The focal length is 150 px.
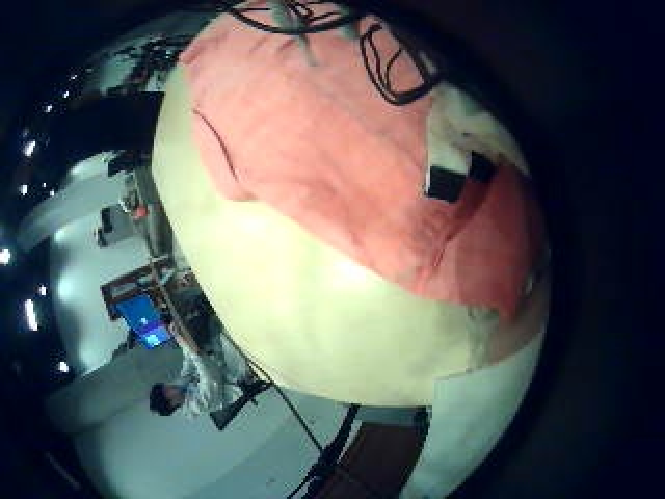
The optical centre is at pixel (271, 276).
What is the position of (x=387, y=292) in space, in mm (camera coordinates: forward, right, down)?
(94, 82, 11)

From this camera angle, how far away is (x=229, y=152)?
99 mm

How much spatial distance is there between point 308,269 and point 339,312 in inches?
1.90

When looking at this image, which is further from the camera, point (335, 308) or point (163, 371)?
point (163, 371)

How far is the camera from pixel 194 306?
1.952 metres

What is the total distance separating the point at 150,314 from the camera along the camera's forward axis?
1.378 m

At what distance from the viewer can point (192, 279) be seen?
8.107ft

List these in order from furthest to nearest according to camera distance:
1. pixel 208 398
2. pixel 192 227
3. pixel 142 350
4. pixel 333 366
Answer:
1. pixel 142 350
2. pixel 208 398
3. pixel 192 227
4. pixel 333 366

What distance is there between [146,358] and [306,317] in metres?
2.400

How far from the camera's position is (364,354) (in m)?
0.126

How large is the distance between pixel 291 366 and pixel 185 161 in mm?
389

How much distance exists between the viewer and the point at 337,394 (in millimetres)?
177

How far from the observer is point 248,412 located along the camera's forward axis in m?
1.565

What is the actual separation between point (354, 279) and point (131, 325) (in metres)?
1.981

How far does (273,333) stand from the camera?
22.2 cm

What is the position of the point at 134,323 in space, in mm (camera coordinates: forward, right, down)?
(1258, -1454, 494)

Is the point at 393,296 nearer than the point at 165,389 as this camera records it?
Yes

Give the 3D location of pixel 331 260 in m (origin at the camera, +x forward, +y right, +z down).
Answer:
(0.117, 0.047, -0.012)

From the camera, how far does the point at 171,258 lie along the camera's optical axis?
3.726m

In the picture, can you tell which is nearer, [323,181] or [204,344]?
[323,181]

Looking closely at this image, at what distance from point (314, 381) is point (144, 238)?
4754 mm

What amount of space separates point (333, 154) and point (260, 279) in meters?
0.149

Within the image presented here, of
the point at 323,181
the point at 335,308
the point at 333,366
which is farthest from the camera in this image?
the point at 333,366
